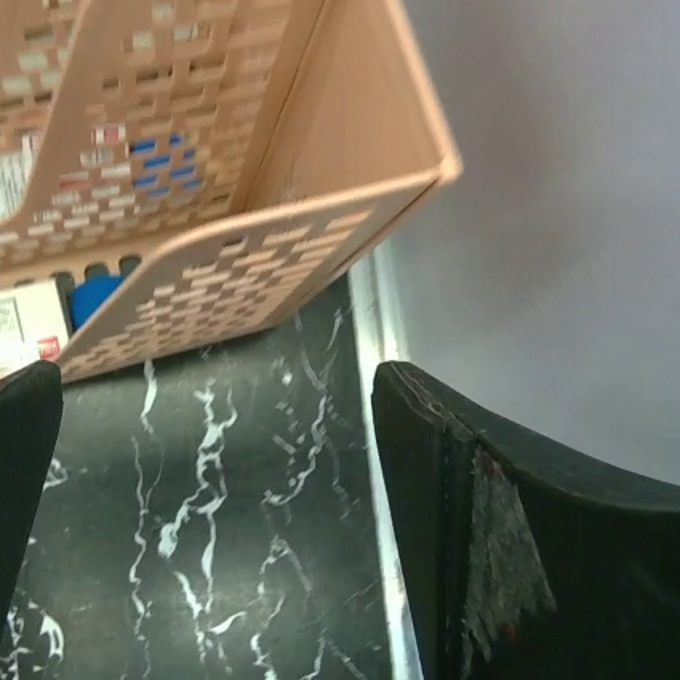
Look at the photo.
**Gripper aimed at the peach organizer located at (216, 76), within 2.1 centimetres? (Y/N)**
Y

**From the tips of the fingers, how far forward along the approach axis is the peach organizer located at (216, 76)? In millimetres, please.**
145

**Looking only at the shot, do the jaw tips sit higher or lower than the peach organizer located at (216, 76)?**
lower

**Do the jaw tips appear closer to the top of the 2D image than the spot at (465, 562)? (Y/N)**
Y

